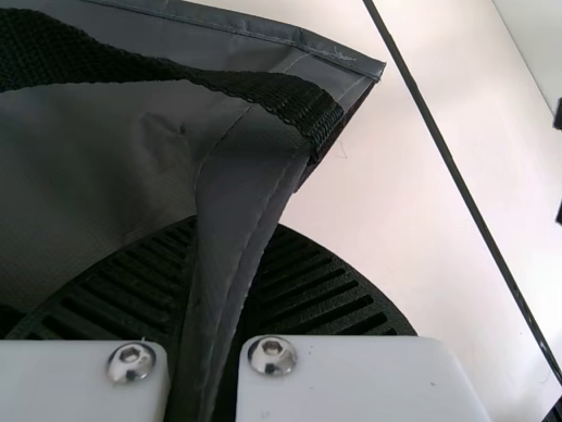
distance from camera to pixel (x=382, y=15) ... 21.6 inches
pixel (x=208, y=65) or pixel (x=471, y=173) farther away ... pixel (x=471, y=173)
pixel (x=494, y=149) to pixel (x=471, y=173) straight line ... 2.8 inches
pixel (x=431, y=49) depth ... 23.0 inches
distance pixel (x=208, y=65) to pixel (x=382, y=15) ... 12.1 inches
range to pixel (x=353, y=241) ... 16.8 inches
